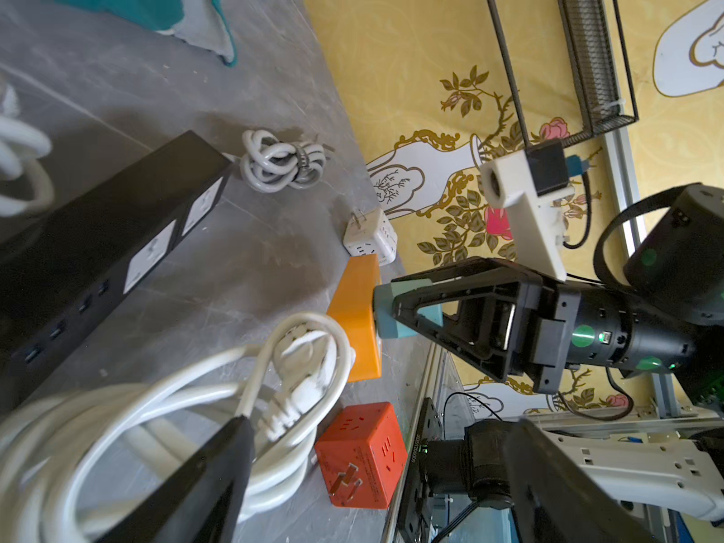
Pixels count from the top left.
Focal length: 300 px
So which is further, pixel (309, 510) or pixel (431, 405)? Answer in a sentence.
Pixel (431, 405) is deeper.
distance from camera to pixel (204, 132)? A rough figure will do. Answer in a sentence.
Pixel (204, 132) sits about 27 centimetres away.
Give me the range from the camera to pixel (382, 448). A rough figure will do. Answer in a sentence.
That's 28 centimetres.
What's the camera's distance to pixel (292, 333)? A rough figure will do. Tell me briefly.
Looks like 16 centimetres.
